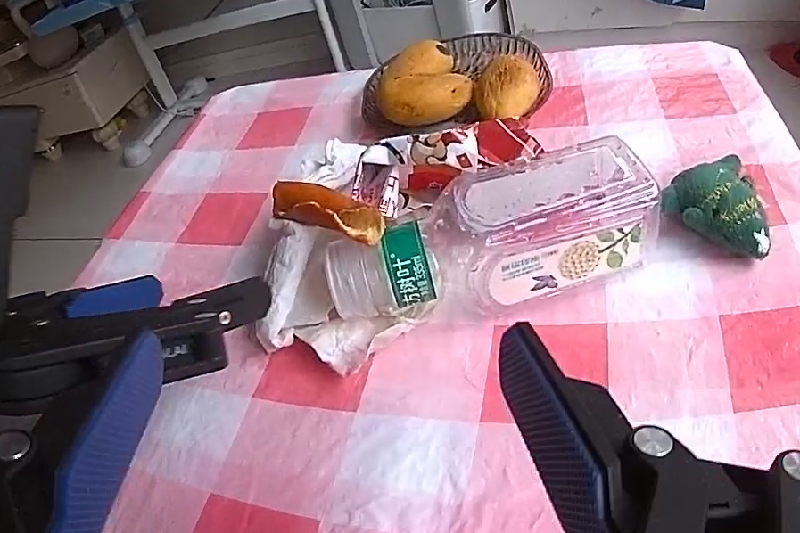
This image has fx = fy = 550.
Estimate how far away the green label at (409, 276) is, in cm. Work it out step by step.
Actual span ≈ 3.7 cm
Opposite edges: (396, 227), (417, 304)
Span in pixels = √((417 - 396)² + (304 - 227)²) = 80 px
Distance = focal length · actual span / span in pixels = 550 · 3.7 / 80 = 25.4 cm
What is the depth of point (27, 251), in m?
1.338
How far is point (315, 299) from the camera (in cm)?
27.2
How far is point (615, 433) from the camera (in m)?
0.074
